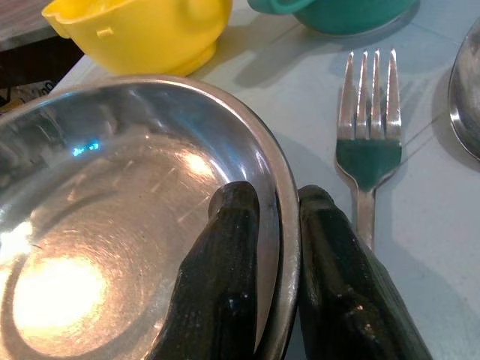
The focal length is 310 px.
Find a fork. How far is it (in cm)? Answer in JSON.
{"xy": [369, 134], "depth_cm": 12.1}
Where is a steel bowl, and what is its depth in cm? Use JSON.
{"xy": [114, 164], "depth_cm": 15.9}
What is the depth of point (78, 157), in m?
0.16
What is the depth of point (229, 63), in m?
0.19
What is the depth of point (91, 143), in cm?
16.4
